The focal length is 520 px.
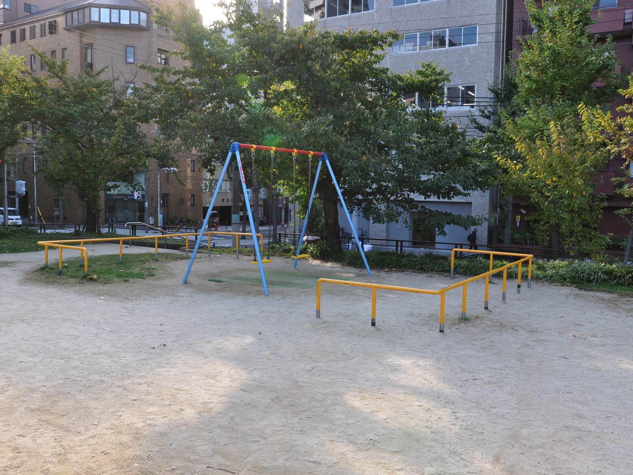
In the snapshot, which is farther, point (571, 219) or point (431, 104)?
point (431, 104)

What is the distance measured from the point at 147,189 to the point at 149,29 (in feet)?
48.9

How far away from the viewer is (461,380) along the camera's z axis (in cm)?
672

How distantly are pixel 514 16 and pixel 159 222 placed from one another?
31.6m

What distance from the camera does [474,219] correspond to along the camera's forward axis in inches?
659

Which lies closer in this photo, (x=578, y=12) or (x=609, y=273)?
(x=609, y=273)

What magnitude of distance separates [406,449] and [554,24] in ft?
67.6

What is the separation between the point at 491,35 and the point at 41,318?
88.4 feet

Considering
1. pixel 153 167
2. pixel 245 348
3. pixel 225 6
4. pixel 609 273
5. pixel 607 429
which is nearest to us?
pixel 607 429

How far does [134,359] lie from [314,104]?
12.2m

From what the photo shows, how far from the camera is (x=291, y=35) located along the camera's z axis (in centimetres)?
1662

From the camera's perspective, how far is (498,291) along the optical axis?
1348 cm

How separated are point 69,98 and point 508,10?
24.4 metres

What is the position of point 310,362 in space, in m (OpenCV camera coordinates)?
(-0.08, 1.75, 7.34)

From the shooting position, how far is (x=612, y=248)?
26527mm

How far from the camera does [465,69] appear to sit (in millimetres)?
29108

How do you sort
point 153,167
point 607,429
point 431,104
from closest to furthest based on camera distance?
point 607,429, point 431,104, point 153,167

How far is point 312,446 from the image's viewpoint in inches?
190

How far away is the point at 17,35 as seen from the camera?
54.6 m

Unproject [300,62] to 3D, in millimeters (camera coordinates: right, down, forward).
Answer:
(-496, -5534, 16615)

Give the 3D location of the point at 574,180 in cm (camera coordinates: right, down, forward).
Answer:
(739, -164, 1496)

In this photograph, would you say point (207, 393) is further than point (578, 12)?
No

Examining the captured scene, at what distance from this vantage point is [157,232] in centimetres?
3420
